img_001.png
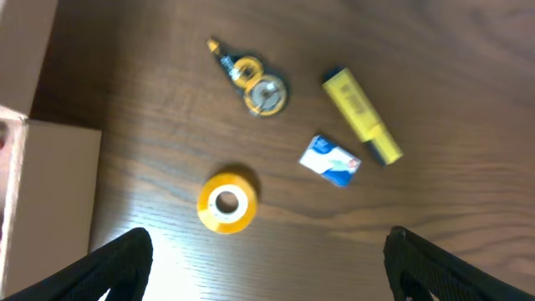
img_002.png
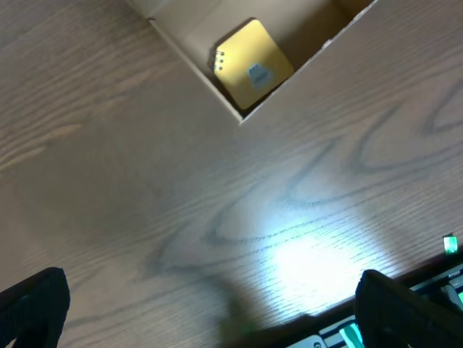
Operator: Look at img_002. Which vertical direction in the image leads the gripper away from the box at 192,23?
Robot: down
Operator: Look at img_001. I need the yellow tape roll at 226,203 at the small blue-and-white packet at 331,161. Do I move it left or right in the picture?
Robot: right
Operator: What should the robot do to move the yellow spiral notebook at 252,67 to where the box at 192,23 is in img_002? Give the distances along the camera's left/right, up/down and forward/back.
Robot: left by 0.073 meters, then up by 0.058 meters, then forward by 0.009 meters
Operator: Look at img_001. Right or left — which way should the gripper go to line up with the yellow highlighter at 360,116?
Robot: right
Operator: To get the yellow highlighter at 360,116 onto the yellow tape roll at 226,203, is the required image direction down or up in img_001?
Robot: down
